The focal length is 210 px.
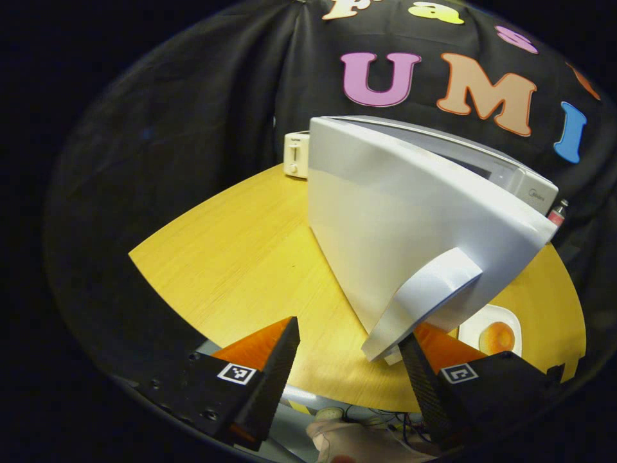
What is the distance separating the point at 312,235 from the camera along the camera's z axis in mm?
423

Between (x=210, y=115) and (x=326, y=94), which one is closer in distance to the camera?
(x=210, y=115)

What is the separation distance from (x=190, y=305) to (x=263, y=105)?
2.974 feet

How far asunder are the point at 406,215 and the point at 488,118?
687 millimetres

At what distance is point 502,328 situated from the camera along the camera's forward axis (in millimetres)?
175

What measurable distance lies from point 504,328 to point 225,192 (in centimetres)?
78.0

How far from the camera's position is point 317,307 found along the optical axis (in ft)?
0.91

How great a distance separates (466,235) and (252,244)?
0.37 metres

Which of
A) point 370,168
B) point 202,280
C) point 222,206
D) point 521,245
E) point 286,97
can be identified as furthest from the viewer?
point 286,97

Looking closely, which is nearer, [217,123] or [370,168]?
[370,168]

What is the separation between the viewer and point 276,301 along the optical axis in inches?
11.35

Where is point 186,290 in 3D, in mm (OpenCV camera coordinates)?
(-218, 110, 297)

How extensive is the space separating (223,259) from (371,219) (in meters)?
0.30

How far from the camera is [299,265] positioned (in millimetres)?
350

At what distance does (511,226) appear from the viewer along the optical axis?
54 mm

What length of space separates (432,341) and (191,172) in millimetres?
764

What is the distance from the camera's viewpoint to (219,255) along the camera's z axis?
1.217 ft

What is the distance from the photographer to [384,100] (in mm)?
562

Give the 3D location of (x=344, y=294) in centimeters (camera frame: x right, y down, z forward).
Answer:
(5.1, 10.9, 29.3)

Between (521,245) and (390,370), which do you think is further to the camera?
(390,370)

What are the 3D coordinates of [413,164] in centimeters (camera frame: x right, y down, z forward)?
(6.3, -4.8, 10.9)

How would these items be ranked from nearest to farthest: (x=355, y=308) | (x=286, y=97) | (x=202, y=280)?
(x=355, y=308) < (x=202, y=280) < (x=286, y=97)

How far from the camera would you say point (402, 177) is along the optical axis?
0.12 m
